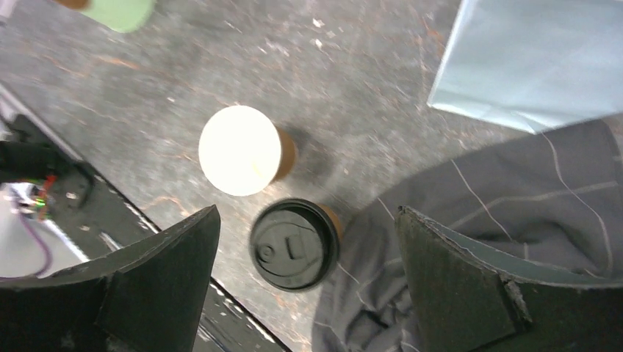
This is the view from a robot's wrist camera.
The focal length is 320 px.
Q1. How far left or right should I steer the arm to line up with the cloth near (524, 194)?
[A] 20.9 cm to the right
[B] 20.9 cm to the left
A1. A

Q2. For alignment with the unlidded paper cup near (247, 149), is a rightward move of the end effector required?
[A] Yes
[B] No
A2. B

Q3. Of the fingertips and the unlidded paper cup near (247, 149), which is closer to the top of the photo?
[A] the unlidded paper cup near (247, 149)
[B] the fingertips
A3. A

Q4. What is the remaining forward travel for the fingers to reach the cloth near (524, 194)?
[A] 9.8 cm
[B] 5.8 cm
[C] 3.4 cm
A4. A

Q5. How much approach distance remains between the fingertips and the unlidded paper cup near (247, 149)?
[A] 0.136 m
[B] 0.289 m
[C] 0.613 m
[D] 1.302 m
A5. A

